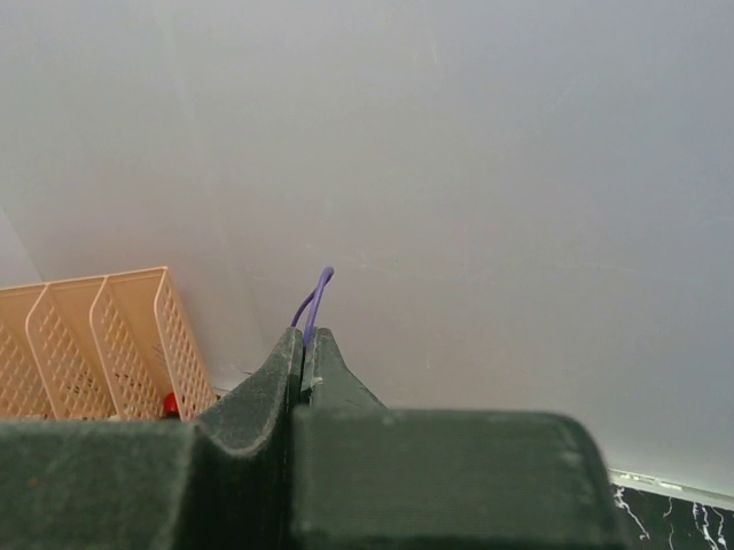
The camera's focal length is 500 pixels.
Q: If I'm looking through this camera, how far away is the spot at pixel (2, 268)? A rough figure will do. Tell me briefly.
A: It's roughly 74 centimeters from the lens.
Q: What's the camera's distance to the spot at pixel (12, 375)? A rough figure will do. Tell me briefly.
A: I'd say 65 centimeters.
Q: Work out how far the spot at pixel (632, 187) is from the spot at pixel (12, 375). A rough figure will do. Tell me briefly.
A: Best guess: 79 centimeters.
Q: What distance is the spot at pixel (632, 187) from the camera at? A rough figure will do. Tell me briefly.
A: Around 48 centimeters.
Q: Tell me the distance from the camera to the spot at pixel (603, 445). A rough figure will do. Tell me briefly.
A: 68 centimeters from the camera.
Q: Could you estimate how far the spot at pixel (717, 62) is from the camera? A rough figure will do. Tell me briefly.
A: Somewhere near 41 centimeters.
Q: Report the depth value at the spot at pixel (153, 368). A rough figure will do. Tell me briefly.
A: It's 74 centimeters away.
